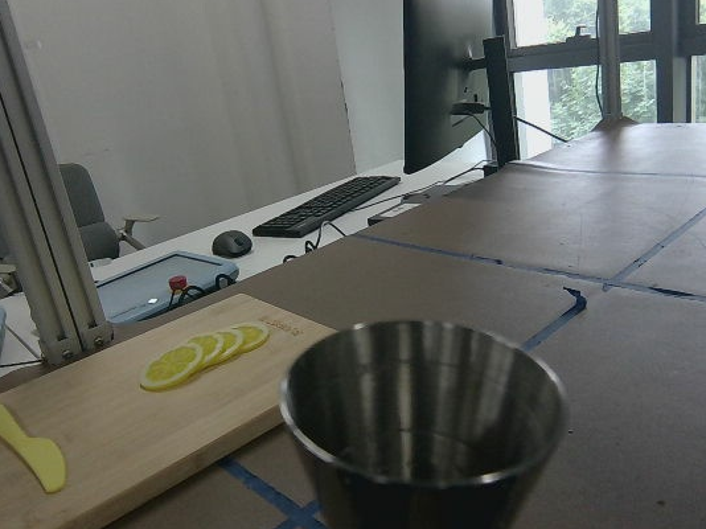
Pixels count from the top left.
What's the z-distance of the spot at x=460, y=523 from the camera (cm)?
10.4

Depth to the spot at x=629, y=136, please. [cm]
123.4

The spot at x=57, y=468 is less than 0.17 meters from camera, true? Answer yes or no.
No

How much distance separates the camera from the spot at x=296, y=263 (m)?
0.825

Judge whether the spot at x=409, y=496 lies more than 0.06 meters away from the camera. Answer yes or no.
Yes

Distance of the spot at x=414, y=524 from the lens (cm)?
10.4

